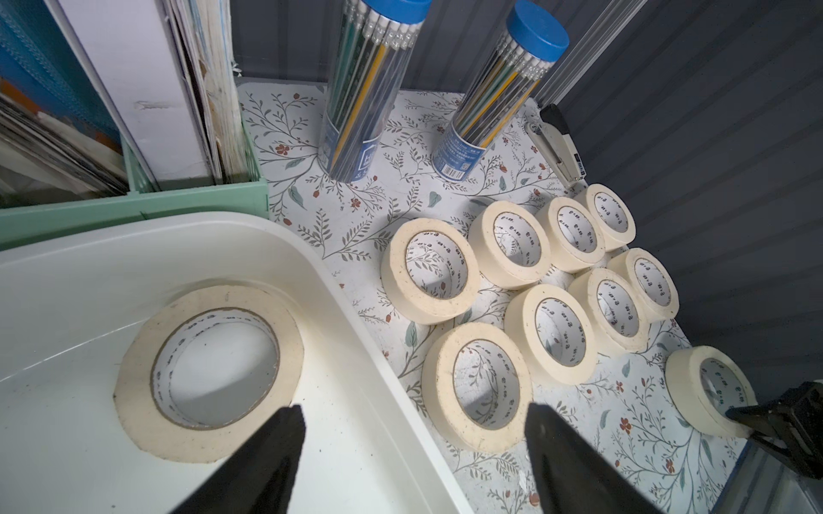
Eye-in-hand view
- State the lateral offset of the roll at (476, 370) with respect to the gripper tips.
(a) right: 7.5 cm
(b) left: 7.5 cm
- (a)
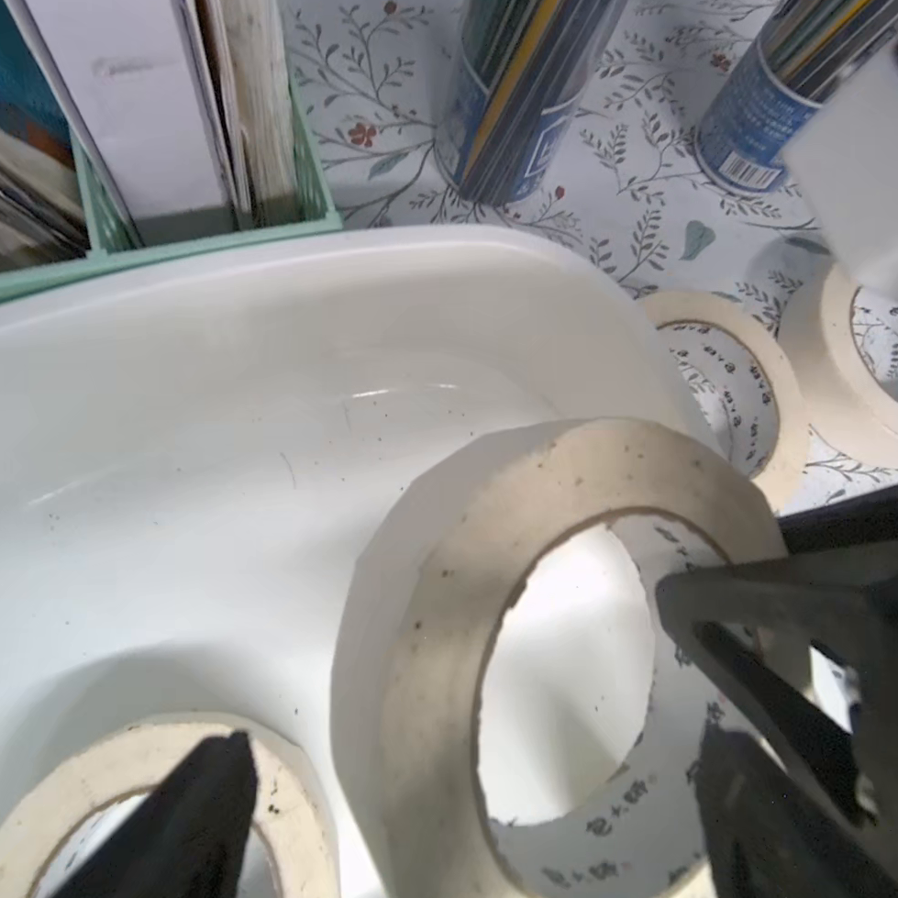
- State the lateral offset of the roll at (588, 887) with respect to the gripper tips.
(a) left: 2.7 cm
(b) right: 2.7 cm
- (b)
